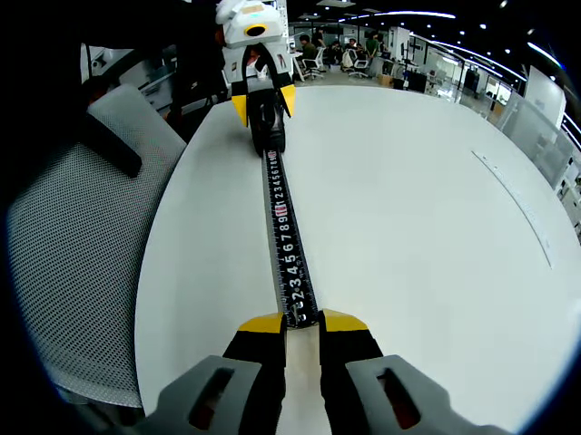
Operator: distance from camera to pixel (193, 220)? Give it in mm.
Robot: around 195 millimeters
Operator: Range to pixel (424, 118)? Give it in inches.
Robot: around 14.1 inches
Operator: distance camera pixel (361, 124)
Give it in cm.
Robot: around 31.1 centimeters
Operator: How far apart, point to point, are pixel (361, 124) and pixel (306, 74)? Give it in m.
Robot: around 4.207 meters
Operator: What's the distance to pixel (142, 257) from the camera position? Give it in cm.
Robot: around 18.8 centimeters
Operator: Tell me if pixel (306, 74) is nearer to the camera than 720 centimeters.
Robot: yes
